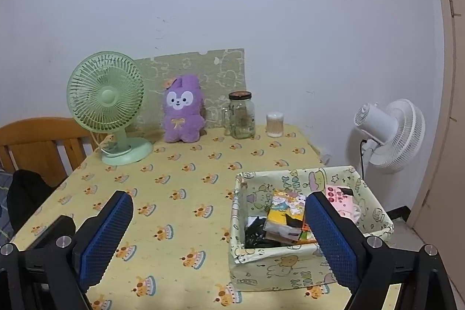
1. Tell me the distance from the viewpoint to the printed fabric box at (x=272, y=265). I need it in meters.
About 0.21 m
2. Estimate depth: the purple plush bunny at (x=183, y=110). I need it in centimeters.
About 71 cm
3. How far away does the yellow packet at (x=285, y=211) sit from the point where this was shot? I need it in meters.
About 0.27 m
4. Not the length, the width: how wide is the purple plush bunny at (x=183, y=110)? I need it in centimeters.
About 13 cm
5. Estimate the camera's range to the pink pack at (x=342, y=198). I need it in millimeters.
About 263 mm
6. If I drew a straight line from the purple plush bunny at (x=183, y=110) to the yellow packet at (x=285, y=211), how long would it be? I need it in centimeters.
About 51 cm
